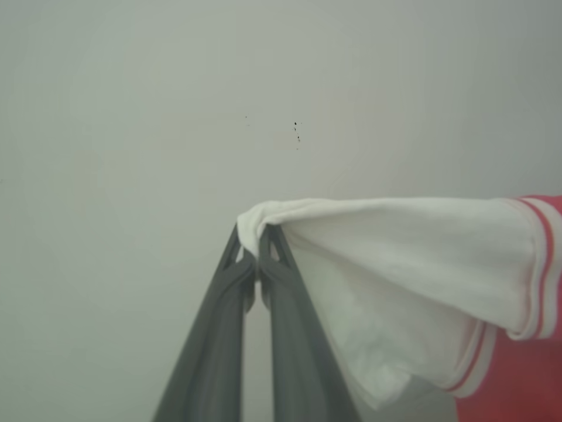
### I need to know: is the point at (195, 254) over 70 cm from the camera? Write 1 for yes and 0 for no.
0

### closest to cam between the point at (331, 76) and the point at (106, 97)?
point at (106, 97)

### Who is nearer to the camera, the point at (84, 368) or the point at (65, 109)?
point at (65, 109)

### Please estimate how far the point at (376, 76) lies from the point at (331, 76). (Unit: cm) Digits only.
8.7

